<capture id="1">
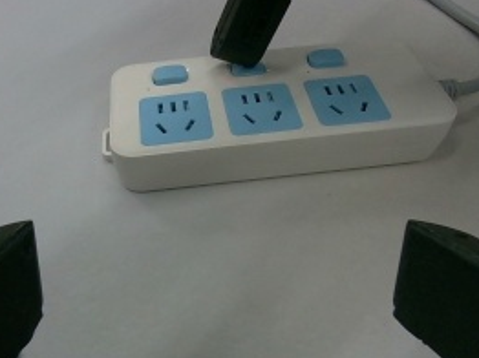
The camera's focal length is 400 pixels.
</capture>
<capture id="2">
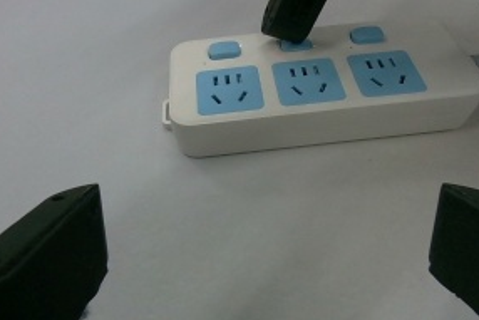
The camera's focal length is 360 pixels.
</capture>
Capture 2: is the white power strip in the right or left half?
right

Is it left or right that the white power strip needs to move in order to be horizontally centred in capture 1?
left

